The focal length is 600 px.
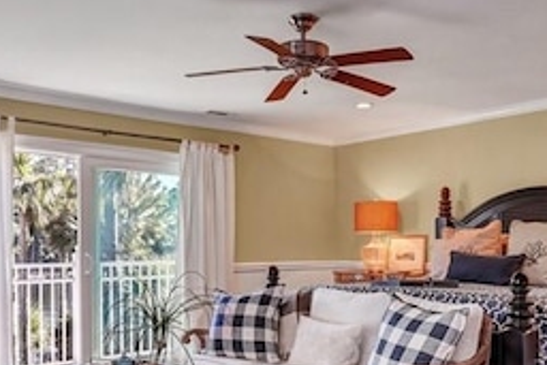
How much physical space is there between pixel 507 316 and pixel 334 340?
96 cm

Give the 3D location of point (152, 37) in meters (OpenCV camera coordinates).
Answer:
(-0.75, -0.89, 3.95)

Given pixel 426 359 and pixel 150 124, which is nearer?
pixel 426 359

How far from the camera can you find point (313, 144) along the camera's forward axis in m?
7.45

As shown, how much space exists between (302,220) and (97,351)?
2867mm

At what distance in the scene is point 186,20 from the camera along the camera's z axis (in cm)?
365

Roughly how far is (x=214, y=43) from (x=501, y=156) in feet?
10.5

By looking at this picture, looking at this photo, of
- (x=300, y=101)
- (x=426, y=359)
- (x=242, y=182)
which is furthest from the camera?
(x=242, y=182)

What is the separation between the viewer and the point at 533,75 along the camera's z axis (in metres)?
4.75

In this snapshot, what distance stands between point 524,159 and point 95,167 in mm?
3994

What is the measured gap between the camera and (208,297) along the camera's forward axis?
5933 millimetres

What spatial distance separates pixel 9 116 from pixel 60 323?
1.86 m

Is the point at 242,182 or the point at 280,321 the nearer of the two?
the point at 280,321

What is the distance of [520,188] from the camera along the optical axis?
18.3 ft

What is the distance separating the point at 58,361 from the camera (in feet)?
17.8

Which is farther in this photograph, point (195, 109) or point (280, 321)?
point (195, 109)

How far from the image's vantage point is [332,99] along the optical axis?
5522 millimetres

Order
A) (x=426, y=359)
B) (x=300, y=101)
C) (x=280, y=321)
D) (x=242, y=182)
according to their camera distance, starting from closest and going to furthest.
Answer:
(x=426, y=359) → (x=280, y=321) → (x=300, y=101) → (x=242, y=182)

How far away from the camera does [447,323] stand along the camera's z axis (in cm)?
287

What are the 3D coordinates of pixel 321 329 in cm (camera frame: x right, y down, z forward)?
(29, 88, 346)

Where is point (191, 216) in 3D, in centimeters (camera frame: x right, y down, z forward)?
(-82, 37, 610)

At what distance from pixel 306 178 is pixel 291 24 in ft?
12.4

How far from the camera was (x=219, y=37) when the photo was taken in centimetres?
393
